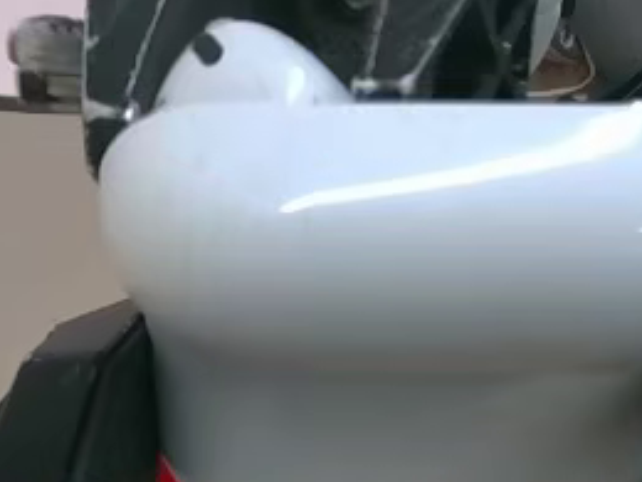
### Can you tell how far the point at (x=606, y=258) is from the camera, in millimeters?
72

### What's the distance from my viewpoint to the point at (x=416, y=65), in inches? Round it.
4

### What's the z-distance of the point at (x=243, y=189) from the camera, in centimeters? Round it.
7

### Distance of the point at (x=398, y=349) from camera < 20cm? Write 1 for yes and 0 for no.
1

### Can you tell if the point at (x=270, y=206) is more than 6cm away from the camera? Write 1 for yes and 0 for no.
1

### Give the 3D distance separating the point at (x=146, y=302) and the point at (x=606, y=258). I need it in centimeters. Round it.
4

